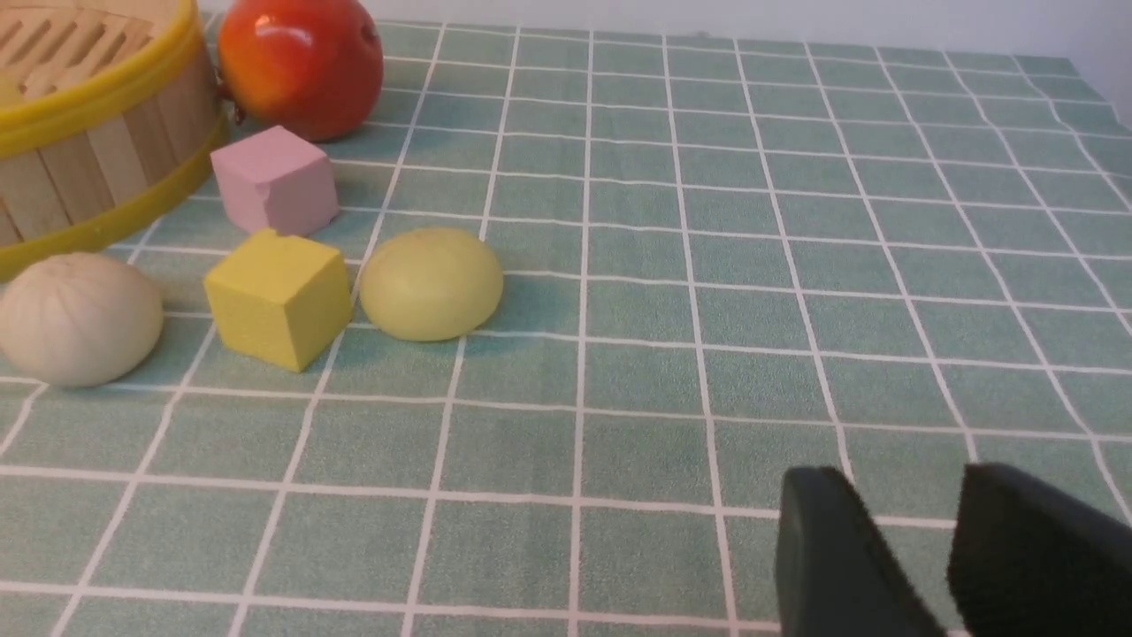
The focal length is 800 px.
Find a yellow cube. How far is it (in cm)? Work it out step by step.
Pixel: (276, 297)
Opposite edges: (207, 272), (348, 322)
Size in the image = √((348 − 207)² + (322 − 272)²) = 150 px
Actual size ≈ 5.5 cm
Depth = focal length × actual size ÷ size in the image = 800 × 5.5 ÷ 150 = 29.3 cm
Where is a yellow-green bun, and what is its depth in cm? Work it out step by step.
Pixel: (430, 283)
Opposite edges: (358, 289), (503, 280)
Size in the image = √((503 − 358)² + (289 − 280)²) = 145 px
Actual size ≈ 5.6 cm
Depth = focal length × actual size ÷ size in the image = 800 × 5.6 ÷ 145 = 30.9 cm
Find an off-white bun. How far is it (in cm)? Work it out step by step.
Pixel: (78, 318)
Opposite edges: (82, 252), (82, 387)
Size in the image = 387 − 252 = 135 px
Actual size ≈ 4.9 cm
Depth = focal length × actual size ÷ size in the image = 800 × 4.9 ÷ 135 = 29.0 cm
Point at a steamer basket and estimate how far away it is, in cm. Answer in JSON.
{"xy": [98, 168], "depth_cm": 33.7}
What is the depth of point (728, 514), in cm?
27.1
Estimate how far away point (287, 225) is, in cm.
35.5
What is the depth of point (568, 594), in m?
0.246
